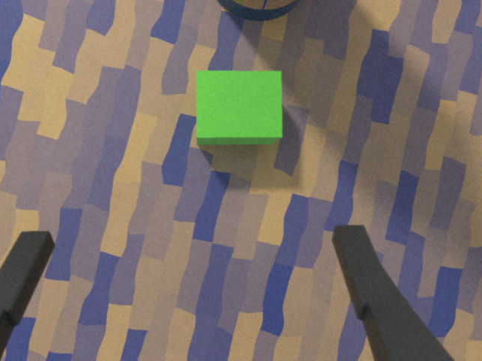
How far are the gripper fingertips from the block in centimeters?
9.9cm

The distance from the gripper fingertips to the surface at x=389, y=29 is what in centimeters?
19.6cm

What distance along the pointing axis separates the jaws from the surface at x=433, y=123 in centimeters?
12.6cm

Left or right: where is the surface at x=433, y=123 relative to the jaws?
Right

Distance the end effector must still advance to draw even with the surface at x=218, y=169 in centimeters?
10.3cm

